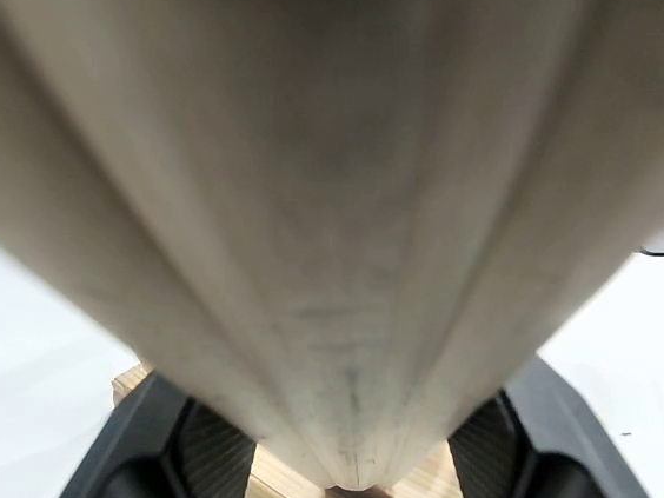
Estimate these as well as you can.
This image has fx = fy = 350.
Given 160 mm, is pixel (2, 455) nearer the camera than that?
No.
Let me know the depth of pixel (593, 78).
36 mm.
So how far away from us is pixel (236, 372) in this picture?
57 mm.
